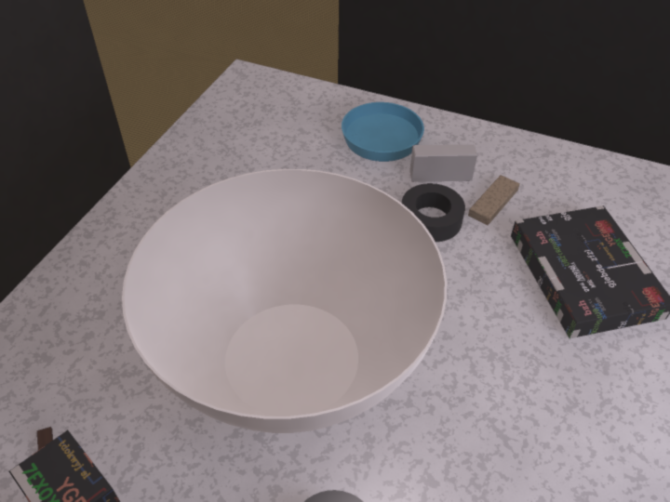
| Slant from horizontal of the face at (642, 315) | 89 degrees |
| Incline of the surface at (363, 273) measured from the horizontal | 56 degrees |
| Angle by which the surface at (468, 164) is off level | 90 degrees |
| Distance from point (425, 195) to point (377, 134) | 112 millimetres |
